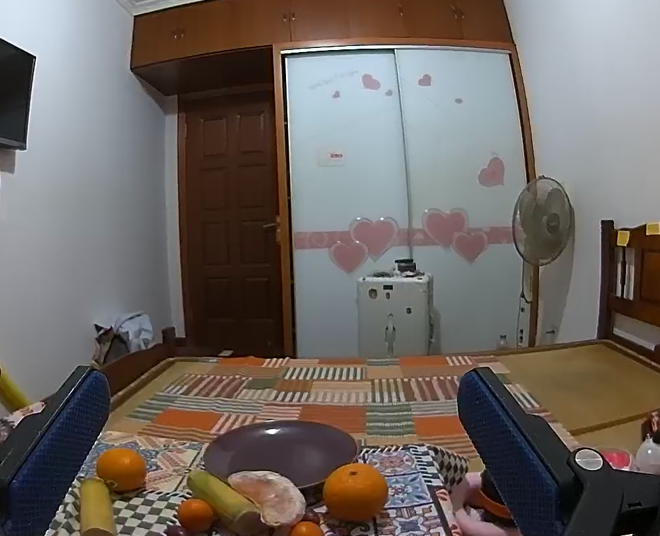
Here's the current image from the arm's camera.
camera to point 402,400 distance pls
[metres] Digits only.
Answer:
1.16
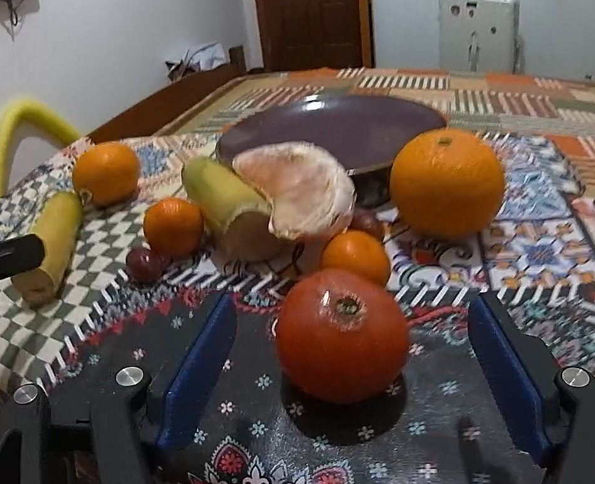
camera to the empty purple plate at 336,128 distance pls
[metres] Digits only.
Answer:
0.35
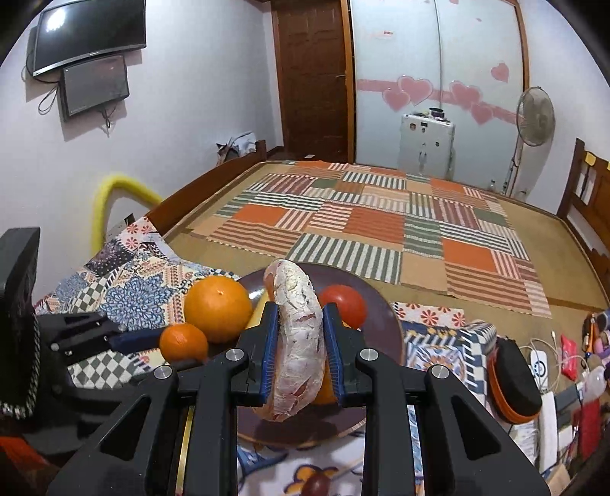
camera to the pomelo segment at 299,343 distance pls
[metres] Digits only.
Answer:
0.10
